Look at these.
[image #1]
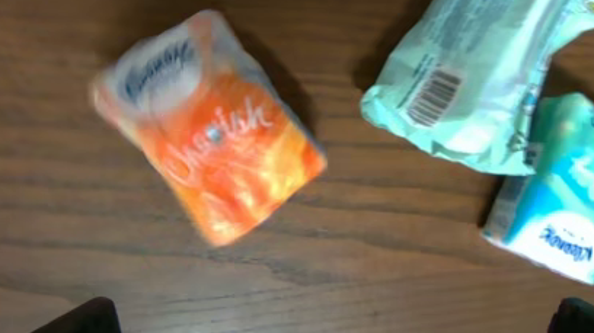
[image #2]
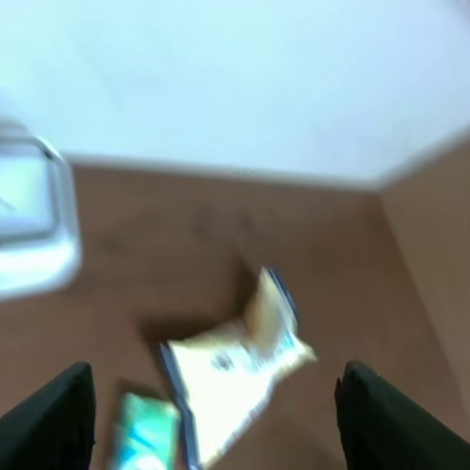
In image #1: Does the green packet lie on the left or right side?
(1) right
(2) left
1

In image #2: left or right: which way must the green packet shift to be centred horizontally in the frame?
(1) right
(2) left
1

